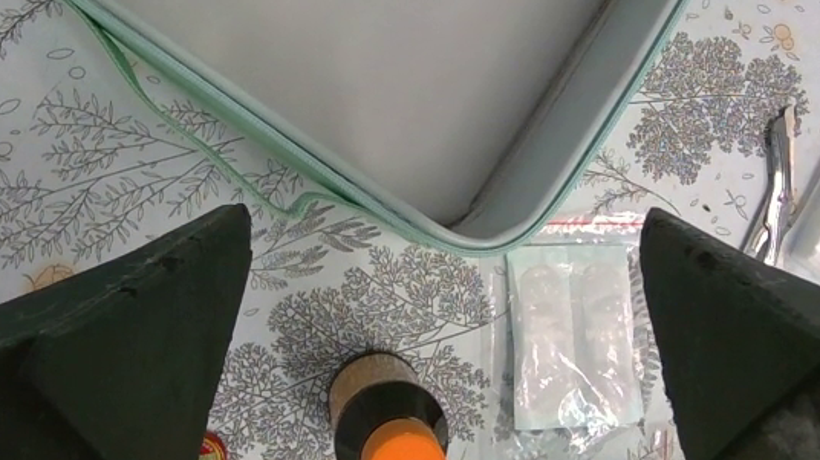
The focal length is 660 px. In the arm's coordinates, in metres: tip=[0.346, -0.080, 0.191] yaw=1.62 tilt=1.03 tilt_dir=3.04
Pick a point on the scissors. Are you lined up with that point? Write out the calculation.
Scissors: pixel (771, 222)
Going straight down, the gripper lands at: (379, 225)
Gap right in the image ≈ 0.232 m
Gap up in the image ≈ 0.003 m
Image right, in the arm's axes = (cos(yaw), sin(yaw)) = (cos(1.62), sin(1.62)) = (-0.049, 0.999)
Image up, in the arm's axes = (-sin(yaw), cos(yaw)) = (-0.999, -0.049)
Move = gap right * image right + gap up * image up = 0.232 * (-0.049, 0.999) + 0.003 * (-0.999, -0.049) = (-0.014, 0.232) m
New position = tip + move = (0.346, -0.080) + (-0.014, 0.232) = (0.332, 0.152) m
Distance to move = sqrt((-0.014)^2 + 0.232^2) = 0.232 m
Lined up (within 0.02 m)? 0.232 >= 0.02, so no
